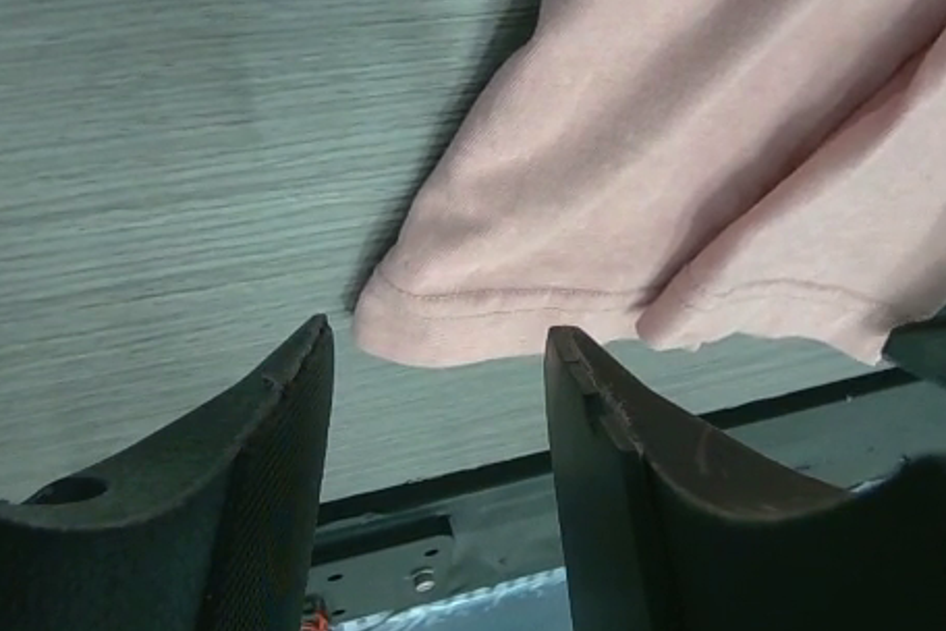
Q1. how far the pink cloth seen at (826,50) from gripper fingers
Answer in centimeters.
A1. The pink cloth is 12.2 cm away.

